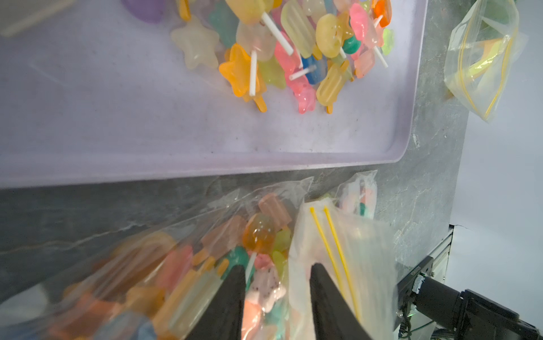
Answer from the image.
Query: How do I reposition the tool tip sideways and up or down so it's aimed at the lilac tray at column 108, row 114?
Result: 6.5 centimetres to the left; 7.2 centimetres up
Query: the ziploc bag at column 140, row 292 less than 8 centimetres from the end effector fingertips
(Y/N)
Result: Y
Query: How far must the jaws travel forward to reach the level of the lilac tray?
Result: 1.3 centimetres
